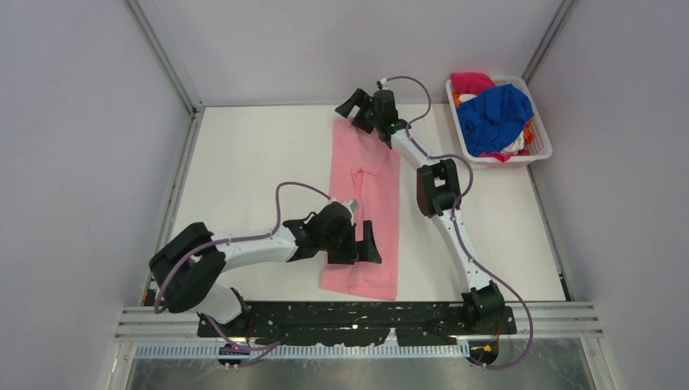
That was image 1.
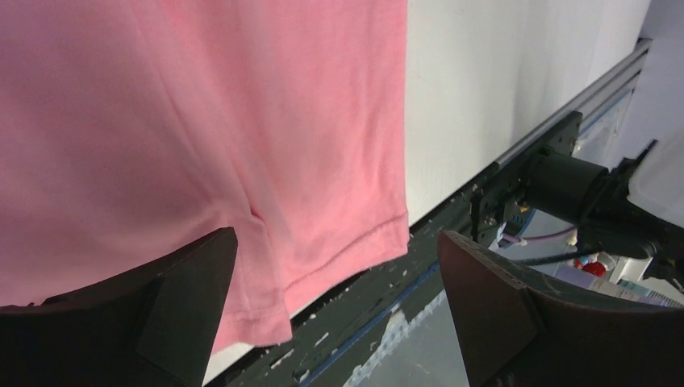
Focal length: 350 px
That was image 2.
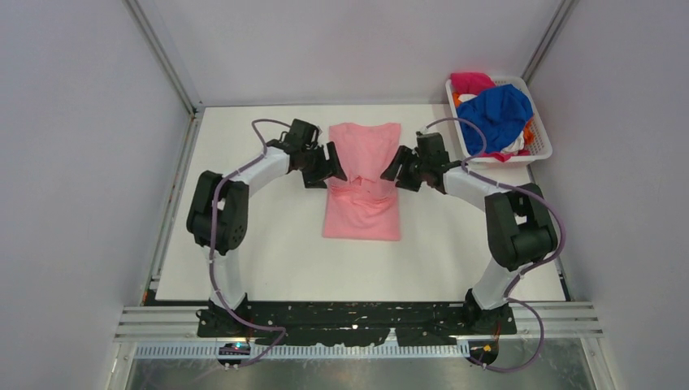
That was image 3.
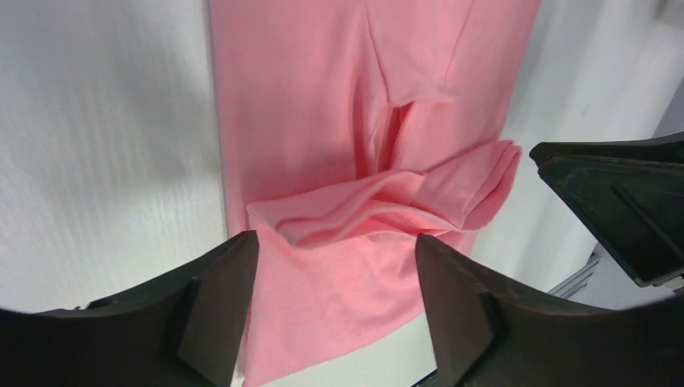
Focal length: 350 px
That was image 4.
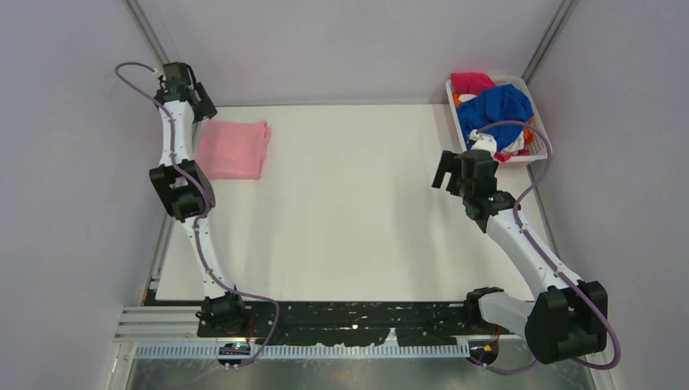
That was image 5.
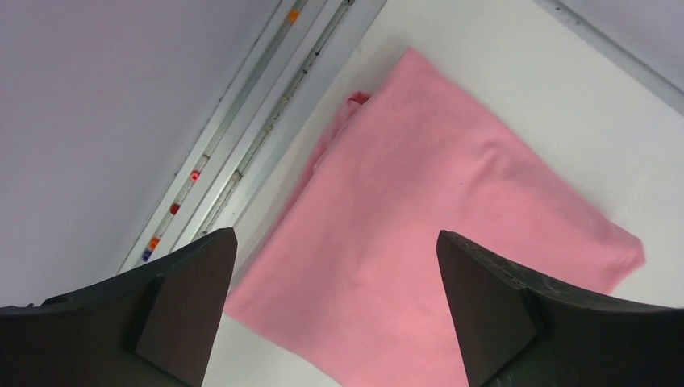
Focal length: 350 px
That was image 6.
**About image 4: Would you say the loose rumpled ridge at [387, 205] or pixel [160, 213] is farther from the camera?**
the loose rumpled ridge at [387, 205]

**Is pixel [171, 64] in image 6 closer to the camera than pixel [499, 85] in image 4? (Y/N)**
Y

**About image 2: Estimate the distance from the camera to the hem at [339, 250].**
~22.3 cm

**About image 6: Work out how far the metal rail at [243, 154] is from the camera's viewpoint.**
~27.5 cm

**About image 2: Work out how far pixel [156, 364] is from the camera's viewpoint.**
~8.7 cm

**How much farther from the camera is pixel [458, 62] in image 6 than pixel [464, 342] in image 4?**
17.0 cm

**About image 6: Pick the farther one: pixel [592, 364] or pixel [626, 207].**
pixel [626, 207]

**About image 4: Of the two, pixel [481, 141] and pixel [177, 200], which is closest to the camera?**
pixel [177, 200]

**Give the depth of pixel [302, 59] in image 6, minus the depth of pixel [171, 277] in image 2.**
17.1 cm

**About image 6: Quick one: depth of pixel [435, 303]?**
~28.6 cm

